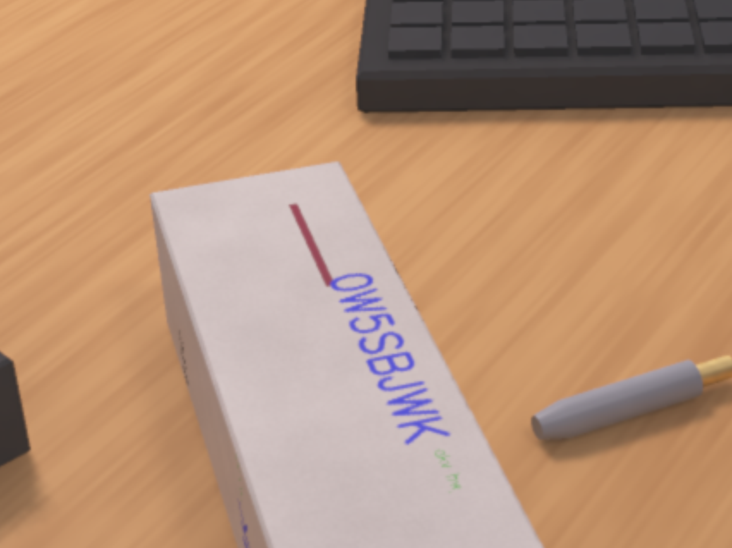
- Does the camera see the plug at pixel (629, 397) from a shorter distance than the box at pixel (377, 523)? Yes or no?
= no
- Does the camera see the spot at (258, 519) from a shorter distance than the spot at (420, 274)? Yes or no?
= yes
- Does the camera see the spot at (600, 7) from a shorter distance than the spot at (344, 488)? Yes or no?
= no
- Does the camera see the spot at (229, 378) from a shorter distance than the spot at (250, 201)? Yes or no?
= yes
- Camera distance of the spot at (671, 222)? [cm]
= 48.8
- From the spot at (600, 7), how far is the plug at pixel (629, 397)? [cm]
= 19.2
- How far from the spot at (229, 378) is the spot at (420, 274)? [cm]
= 11.2
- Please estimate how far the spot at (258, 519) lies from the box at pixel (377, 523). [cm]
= 2.2
